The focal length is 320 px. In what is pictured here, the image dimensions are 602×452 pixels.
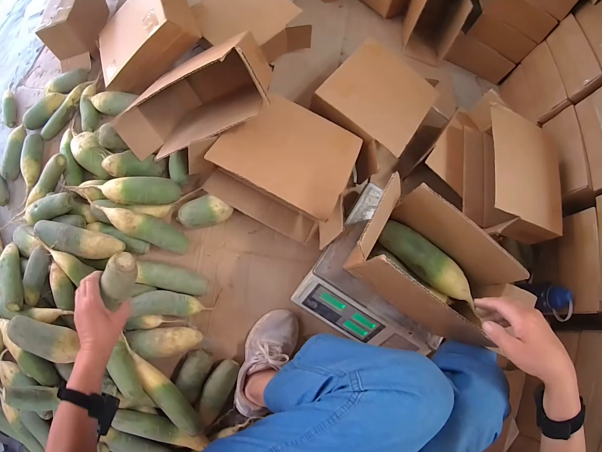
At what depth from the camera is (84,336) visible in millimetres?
360

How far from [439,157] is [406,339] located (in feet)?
1.387

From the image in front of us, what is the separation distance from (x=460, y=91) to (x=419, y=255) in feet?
2.513

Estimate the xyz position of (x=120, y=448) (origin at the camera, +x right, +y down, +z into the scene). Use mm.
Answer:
(-393, 516, 494)

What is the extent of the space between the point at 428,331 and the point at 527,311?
0.355 m

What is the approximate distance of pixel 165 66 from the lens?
676 mm

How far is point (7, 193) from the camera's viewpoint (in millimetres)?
613

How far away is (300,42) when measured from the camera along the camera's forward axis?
2.499 feet

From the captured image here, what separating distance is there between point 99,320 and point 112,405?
0.136 m

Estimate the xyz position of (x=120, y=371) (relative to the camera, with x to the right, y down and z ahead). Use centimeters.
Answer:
(-34.7, 29.2, 49.9)

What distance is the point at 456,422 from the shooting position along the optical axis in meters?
0.278

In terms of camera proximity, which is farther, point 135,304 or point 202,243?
point 202,243

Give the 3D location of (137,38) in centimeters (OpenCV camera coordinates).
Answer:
(-37.8, -44.6, 57.7)

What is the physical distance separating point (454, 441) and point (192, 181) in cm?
70.8

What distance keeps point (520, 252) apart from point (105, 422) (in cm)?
106.9

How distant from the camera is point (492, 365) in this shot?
0.330 meters

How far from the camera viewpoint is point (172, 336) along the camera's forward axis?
57.5cm

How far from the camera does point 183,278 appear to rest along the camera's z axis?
0.628 meters

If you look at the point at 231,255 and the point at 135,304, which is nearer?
the point at 135,304

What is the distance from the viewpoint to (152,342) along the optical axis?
569mm
